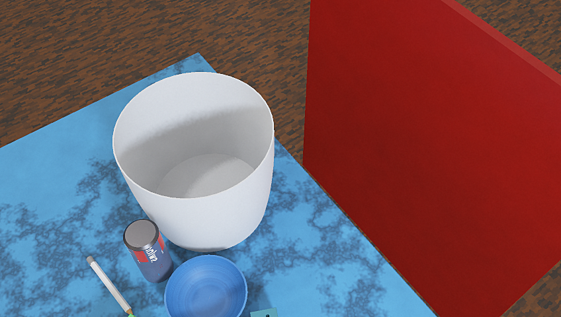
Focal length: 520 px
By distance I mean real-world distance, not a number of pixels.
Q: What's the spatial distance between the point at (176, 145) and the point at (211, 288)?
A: 274 millimetres
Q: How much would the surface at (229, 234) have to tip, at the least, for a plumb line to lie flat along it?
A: 7 deg
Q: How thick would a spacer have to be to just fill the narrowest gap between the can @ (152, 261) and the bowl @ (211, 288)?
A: 14 millimetres
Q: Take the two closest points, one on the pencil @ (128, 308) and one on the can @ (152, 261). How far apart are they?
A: 44 millimetres
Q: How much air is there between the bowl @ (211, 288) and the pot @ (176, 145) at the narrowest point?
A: 16 millimetres
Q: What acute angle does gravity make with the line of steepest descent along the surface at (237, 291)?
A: 43 deg
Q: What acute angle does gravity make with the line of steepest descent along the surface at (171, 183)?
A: 90 deg
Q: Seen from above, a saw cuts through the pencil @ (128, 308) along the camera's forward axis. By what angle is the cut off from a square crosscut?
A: 48 deg
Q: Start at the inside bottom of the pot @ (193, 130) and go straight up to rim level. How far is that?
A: 206 millimetres
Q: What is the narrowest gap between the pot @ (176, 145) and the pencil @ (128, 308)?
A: 112 millimetres
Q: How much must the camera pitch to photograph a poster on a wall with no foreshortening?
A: 55 deg
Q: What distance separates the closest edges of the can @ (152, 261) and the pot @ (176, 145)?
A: 10 millimetres
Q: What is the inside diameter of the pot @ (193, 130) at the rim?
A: 238 millimetres
